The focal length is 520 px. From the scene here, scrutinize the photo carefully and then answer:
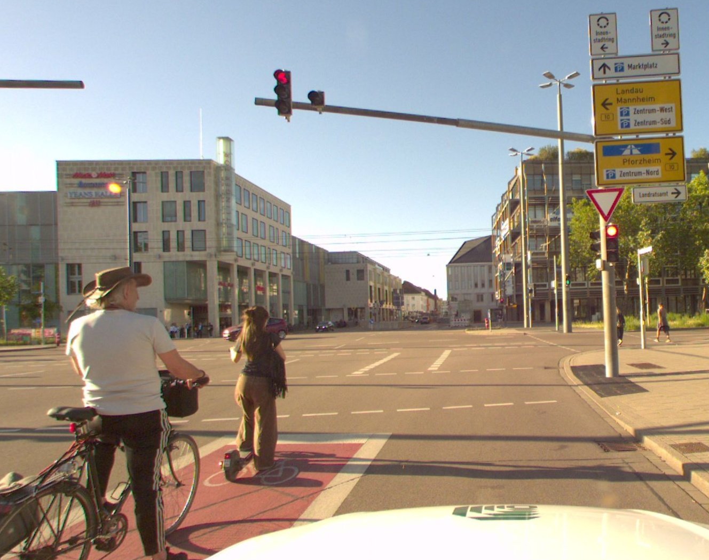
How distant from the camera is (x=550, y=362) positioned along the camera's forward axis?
44.1 feet

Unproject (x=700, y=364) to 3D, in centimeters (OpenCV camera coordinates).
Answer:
(831, 199, 1085)

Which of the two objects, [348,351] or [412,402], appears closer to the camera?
[412,402]

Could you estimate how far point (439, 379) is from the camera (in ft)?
36.9

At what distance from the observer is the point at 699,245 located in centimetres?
5234

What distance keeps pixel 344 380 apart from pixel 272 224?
76.1 meters

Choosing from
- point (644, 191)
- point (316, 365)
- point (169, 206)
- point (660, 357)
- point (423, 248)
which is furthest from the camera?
point (169, 206)

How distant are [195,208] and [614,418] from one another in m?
66.9

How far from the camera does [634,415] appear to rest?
245 inches

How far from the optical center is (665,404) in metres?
6.69

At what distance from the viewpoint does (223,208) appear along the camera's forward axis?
6894 centimetres

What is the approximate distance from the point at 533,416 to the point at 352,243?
31.8 meters

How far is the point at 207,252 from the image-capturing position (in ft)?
224

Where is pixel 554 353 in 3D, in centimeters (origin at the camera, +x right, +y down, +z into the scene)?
(674, 243, 1639)

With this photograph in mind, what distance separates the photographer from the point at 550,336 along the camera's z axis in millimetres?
24999

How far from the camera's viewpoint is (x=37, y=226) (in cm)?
7210

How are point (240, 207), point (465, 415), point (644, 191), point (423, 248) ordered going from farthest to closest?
point (240, 207) > point (423, 248) > point (644, 191) > point (465, 415)

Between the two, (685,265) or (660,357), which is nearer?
(660,357)

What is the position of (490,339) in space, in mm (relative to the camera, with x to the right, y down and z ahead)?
(6743, 2895, 24733)

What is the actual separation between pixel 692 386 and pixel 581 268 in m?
59.4

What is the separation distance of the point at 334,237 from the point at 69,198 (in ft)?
156

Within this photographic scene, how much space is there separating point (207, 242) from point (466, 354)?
5521 cm
